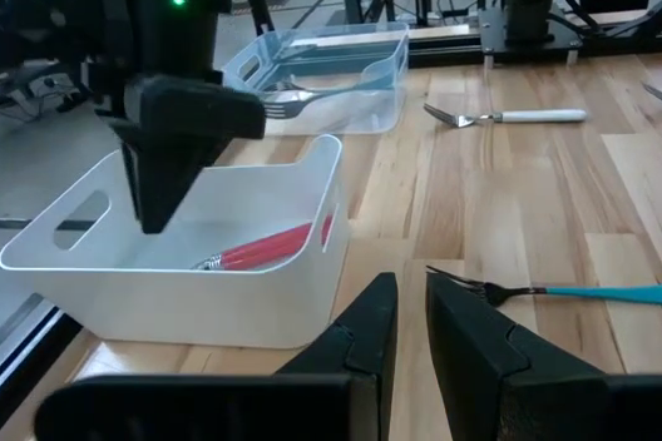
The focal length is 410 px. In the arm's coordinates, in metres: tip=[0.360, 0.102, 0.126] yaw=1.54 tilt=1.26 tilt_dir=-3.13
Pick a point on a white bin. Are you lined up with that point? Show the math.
White bin: at (119, 281)
Spot straight below the gripper: below the picture
Error right in the picture ≈ -0.165 m
Error up in the picture ≈ 0.083 m
Picture right, in the arm's axes = (cos(yaw), sin(yaw)) = (cos(1.54), sin(1.54)) = (0.031, 1.000)
Picture up, in the arm's axes = (-sin(yaw), cos(yaw)) = (-1.000, 0.031)
Move = error right × picture right + error up × picture up = -0.165 × (0.031, 1.000) + 0.083 × (-1.000, 0.031) = (-0.088, -0.162) m
Goal = tip + move = (0.360, 0.102) + (-0.088, -0.162) = (0.272, -0.060) m
Length of the move = √((-0.088)² + (-0.162)²) = 0.184 m
Lined up (within 0.02 m)? 0.184 ≥ 0.02, so no
